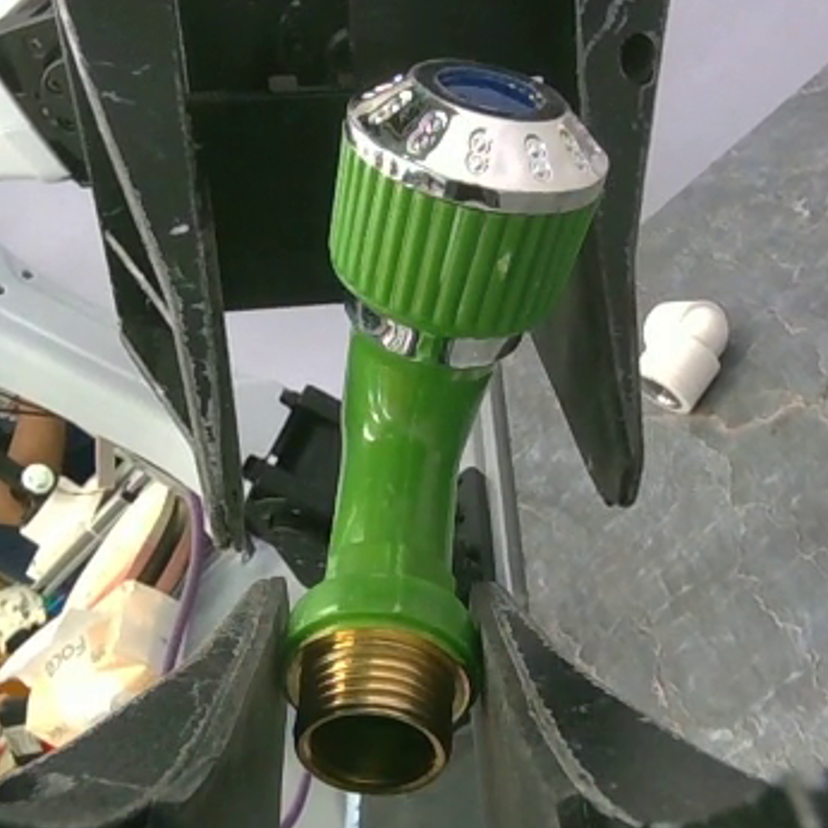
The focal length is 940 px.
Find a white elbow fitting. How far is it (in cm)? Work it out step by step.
Location: (685, 333)
Edge pixels: (677, 410), (689, 303)
Size in pixels = √((689 - 677)² + (410 - 303)²) = 108 px
Real size ≈ 5.9 cm
Distance = focal length · real size / size in pixels = 940 · 5.9 / 108 = 51.4 cm
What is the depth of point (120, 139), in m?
0.15
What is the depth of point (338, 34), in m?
0.18
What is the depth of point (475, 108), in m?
0.12
